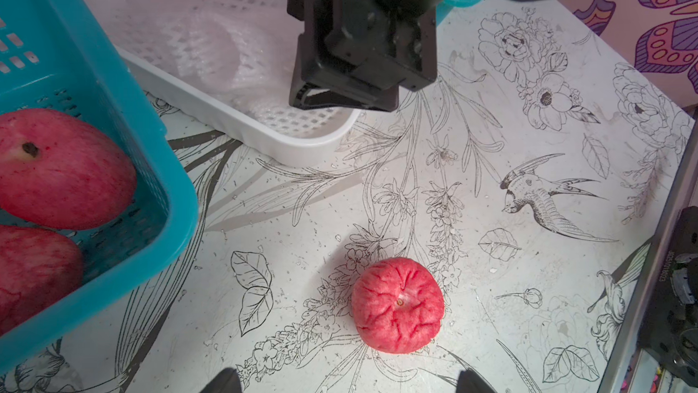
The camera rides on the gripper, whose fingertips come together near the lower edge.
How far forward is the bare red apple @ (53, 171), measured from the fingertips along where the gripper points in centimeters? Round it. Leave out the unit.
10

Find the gripper displacement, left-right and up-down in the camera view, that aligns it with the bare red apple @ (53, 171). (Unit: centimeters) Round it. Leave out the unit. Count right and down as positive.
-18, -4

